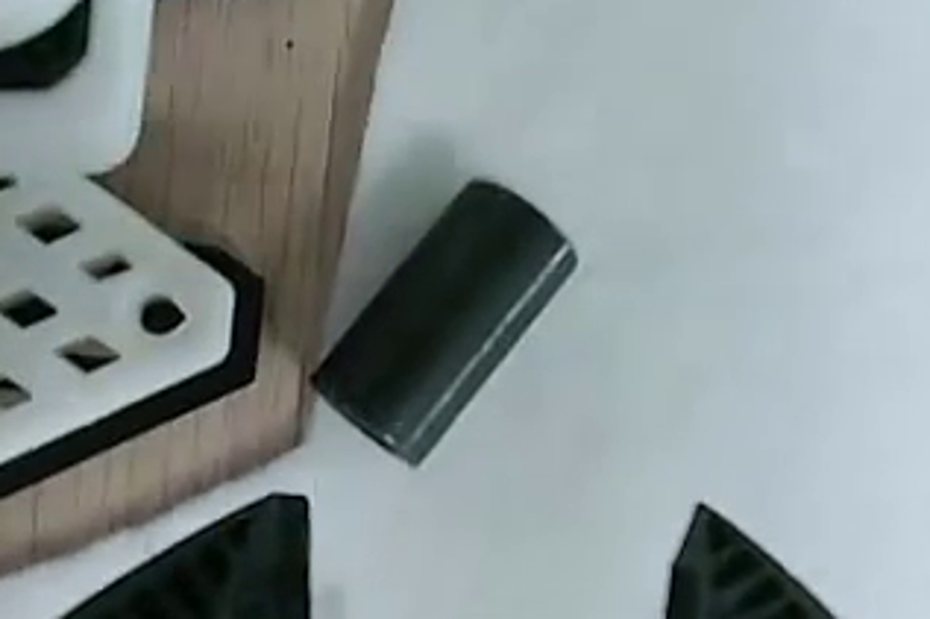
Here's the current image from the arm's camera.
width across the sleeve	18 mm
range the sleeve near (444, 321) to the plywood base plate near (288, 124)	37 mm
